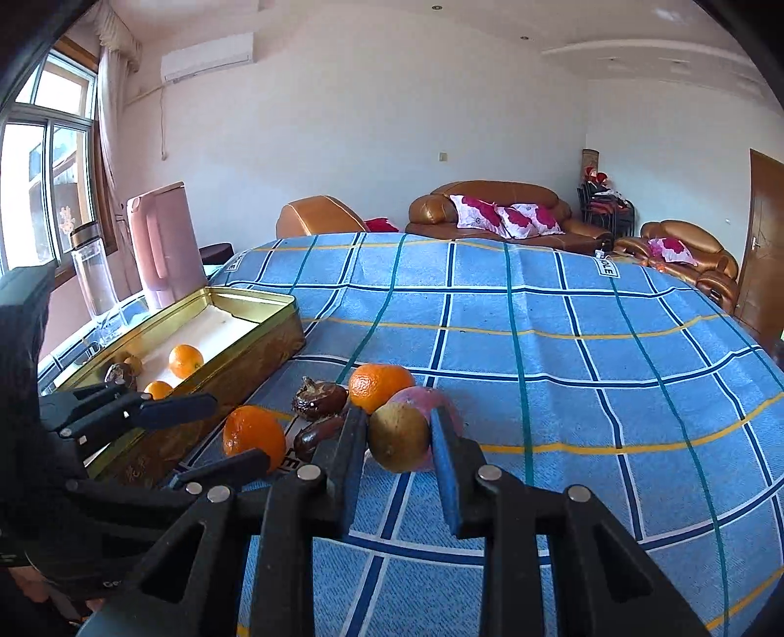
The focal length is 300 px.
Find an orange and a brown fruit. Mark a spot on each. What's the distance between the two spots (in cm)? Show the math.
Orange: at (374, 383), depth ≈ 20.0 cm
Brown fruit: at (398, 432), depth ≈ 10.9 cm
Offset across the image ≈ 1.6 cm
Depth offset = 20.0 − 10.9 = 9.1 cm
Total distance = √(offset across the image² + depth offset²) = √(1.6² + 9.1²) = 9.2 cm
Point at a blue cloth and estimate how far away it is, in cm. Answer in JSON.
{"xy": [646, 399], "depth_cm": 19.7}
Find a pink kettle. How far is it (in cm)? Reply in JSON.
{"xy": [161, 229], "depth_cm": 36.7}
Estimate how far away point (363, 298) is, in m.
0.393
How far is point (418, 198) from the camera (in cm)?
262.8
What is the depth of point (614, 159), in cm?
272.9
